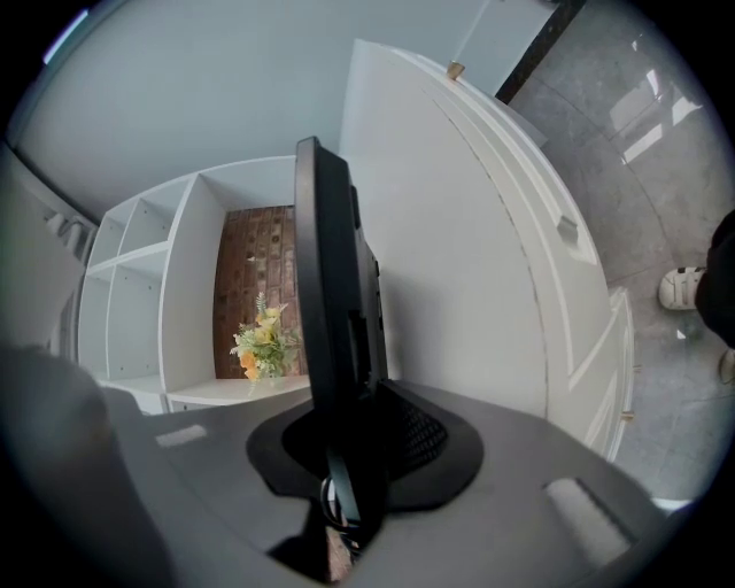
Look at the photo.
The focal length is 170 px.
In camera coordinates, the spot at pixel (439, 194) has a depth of 8.5 centimetres.
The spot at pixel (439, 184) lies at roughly 8.3 centimetres from the camera.
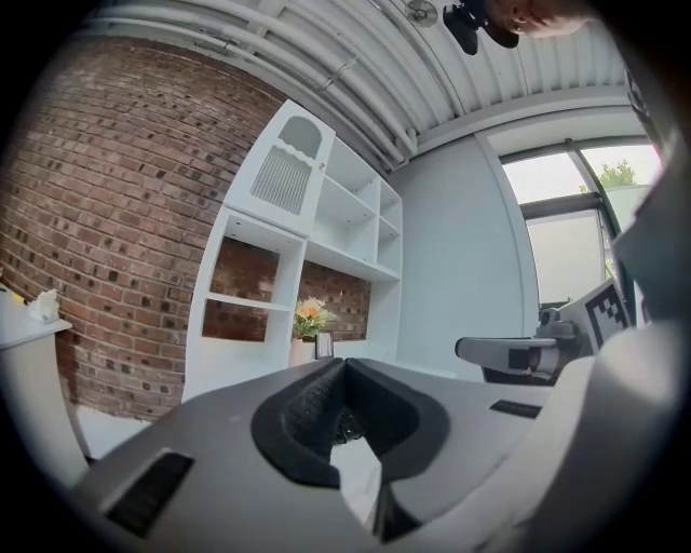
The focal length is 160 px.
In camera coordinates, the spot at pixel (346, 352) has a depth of 89.8 centimetres.
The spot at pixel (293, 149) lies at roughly 52.3 centimetres from the camera.
